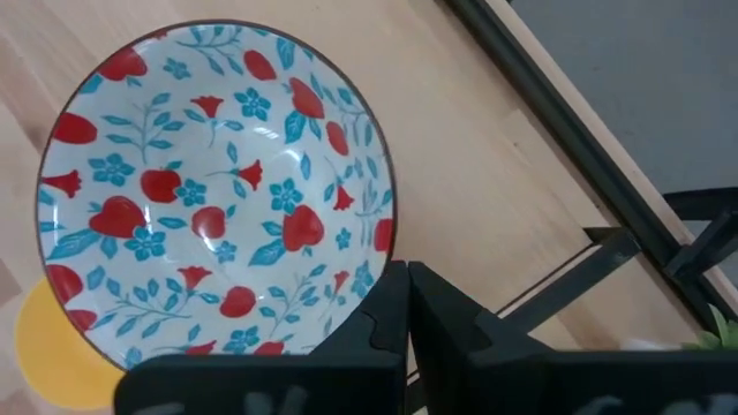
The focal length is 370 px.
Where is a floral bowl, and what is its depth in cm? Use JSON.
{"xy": [216, 206], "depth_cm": 16.0}
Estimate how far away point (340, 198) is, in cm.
15.0
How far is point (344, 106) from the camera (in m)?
0.13
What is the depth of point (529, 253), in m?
0.20
